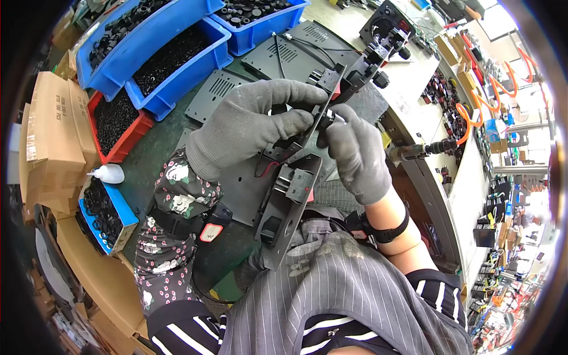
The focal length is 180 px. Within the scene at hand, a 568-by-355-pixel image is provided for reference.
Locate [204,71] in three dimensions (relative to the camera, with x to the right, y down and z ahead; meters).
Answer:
(-0.152, -0.209, 0.269)

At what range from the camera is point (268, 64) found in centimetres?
30.4

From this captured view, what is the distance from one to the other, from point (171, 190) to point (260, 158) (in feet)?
0.536

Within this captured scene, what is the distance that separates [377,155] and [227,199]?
0.239m

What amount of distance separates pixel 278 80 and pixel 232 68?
0.228 meters

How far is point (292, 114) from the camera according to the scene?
15.8 cm

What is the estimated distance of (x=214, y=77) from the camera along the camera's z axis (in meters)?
0.288

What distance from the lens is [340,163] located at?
6.65 inches

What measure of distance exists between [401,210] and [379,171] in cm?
10.5

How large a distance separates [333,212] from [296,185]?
0.301 metres

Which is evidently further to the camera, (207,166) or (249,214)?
(249,214)

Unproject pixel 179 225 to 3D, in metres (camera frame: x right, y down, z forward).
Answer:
(-0.122, 0.049, 0.179)

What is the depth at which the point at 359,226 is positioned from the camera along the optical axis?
0.939ft

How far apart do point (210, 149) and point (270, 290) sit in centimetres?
18.2

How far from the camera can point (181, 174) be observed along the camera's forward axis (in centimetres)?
15.3

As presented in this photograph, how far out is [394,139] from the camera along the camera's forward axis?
0.440 metres

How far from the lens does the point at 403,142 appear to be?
41.8 centimetres

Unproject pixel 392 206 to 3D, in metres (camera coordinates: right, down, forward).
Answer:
(0.150, 0.032, 0.221)

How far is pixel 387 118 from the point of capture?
40.7 cm

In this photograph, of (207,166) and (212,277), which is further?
(212,277)
